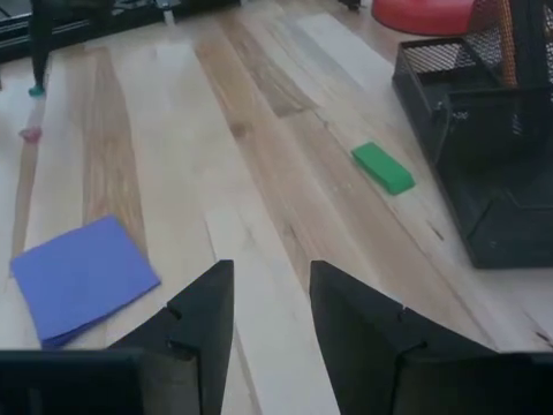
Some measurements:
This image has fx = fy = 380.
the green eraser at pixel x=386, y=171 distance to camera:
26.7 centimeters
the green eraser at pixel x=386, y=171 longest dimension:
5.0 centimeters
